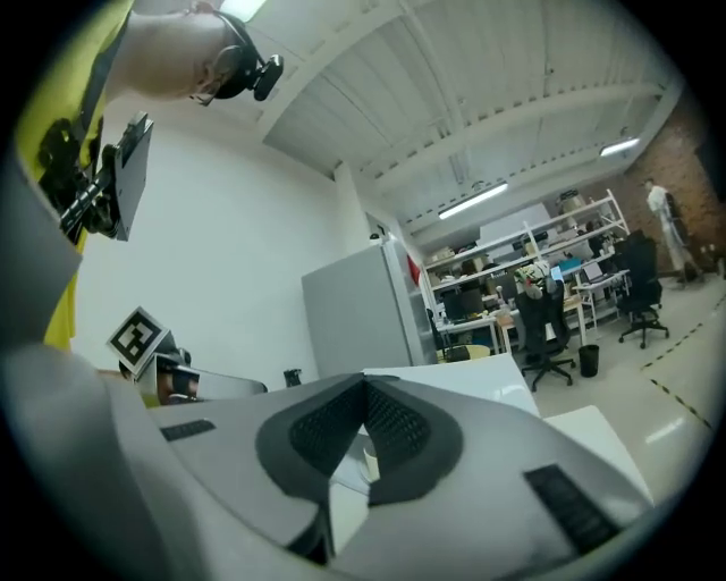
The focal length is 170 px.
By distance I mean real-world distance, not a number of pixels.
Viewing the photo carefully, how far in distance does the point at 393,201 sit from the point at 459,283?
1924 millimetres

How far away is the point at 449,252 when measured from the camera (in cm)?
294.9

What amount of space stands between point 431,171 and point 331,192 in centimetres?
157.2

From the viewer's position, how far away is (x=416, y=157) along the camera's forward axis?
180.7 centimetres

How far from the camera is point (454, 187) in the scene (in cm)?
257.8

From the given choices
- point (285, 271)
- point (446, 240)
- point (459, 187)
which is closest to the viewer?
point (285, 271)

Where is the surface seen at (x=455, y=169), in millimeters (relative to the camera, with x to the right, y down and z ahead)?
(1407, -1817, 2138)

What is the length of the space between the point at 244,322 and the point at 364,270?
63.5cm

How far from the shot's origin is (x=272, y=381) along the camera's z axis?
2.421 ft

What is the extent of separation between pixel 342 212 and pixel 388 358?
150.4 cm

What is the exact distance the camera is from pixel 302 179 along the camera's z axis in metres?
1.395

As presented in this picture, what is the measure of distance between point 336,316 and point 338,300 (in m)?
0.078

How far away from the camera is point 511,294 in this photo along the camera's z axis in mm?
2006

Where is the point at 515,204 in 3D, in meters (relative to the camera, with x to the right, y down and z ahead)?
(3.009, -1.660, 2.543)

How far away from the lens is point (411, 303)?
2.195 feet

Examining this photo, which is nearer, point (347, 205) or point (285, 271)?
point (285, 271)

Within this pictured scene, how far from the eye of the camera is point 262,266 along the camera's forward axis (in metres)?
0.901

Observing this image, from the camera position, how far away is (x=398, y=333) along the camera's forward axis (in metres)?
0.676

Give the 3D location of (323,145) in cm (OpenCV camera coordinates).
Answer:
(-41.6, -152.2, 150.4)

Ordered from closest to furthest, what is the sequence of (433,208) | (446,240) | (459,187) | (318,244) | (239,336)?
(239,336) → (318,244) → (459,187) → (433,208) → (446,240)

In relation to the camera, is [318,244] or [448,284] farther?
[448,284]

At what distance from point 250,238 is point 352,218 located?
0.993 m

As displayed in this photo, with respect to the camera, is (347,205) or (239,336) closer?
(239,336)
